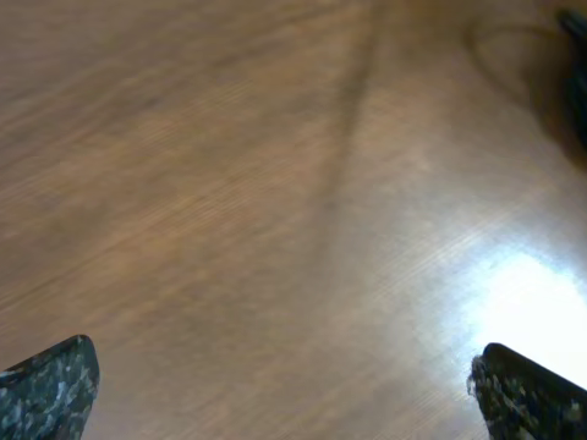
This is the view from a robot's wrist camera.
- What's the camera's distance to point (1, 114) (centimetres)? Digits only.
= 21.5
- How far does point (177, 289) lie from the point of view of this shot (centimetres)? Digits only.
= 21.8
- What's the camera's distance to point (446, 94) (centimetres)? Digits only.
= 26.3
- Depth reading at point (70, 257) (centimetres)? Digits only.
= 21.1
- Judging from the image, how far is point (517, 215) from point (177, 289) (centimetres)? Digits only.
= 22.0
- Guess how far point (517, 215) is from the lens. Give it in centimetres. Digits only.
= 26.0
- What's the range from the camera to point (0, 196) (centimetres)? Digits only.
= 20.9
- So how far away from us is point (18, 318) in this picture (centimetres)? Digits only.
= 20.3
